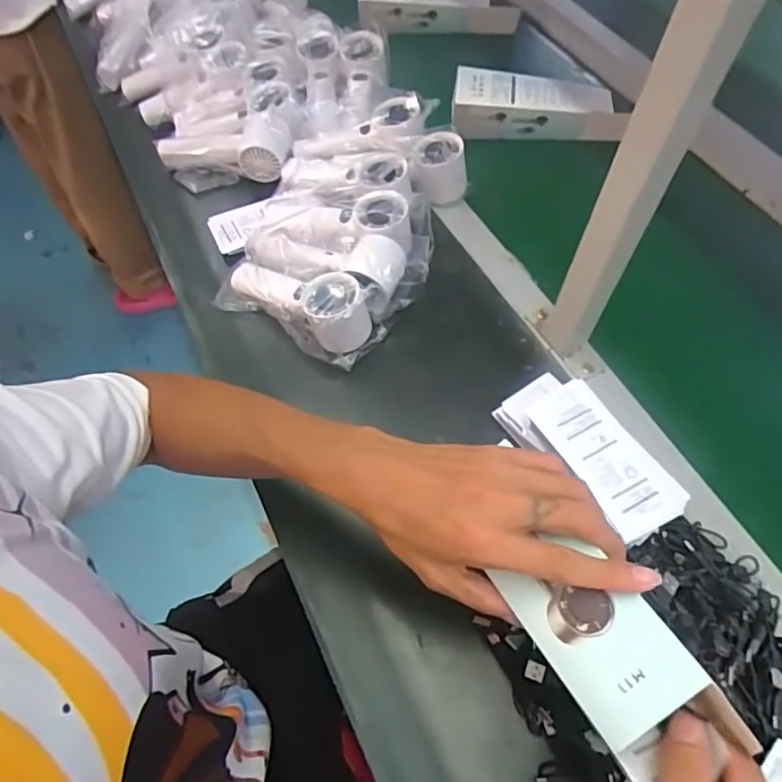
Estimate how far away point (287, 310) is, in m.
0.528
